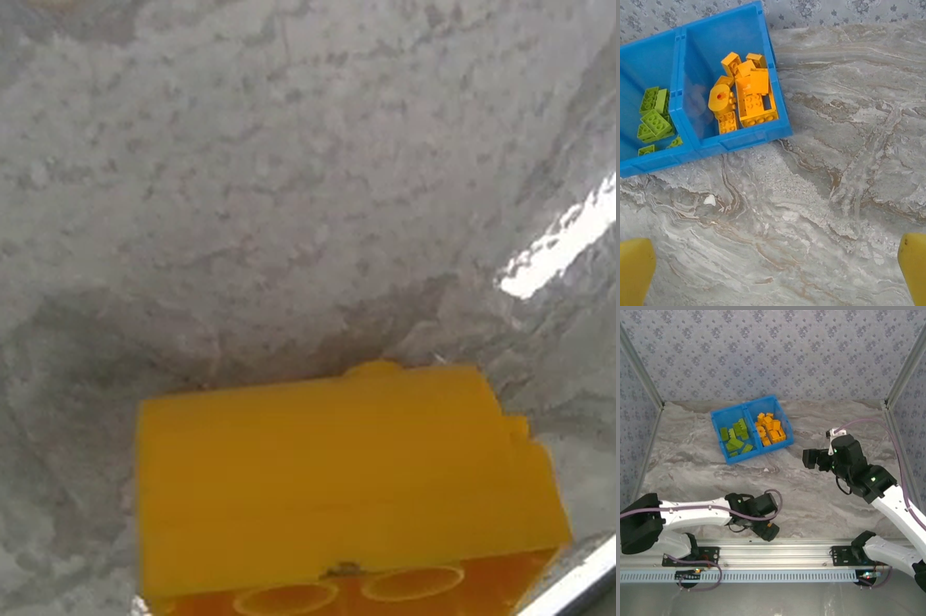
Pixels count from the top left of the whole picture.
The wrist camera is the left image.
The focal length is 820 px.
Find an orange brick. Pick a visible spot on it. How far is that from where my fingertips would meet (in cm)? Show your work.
Where the fingertips would meet: at (314, 607), depth ≈ 9.3 cm
Orange brick: at (346, 508), depth ≈ 9.2 cm
Forward = object depth - fingertip depth = 9.2 - 9.3 = -0.1 cm
Right of the fingertips ≈ 0.4 cm
Down from the fingertips ≈ -1.2 cm
Total distance = √(forward² + right² + down²) = √((-0.1)² + 0.4² + (-1.2)²) = 1.3 cm
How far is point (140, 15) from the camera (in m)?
0.109
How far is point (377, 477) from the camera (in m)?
0.094
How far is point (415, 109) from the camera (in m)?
0.115
